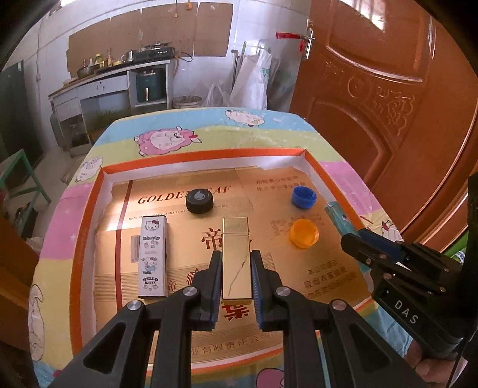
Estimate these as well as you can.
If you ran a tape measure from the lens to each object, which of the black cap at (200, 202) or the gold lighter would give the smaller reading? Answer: The gold lighter.
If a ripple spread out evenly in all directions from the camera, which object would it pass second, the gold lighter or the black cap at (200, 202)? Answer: The black cap.
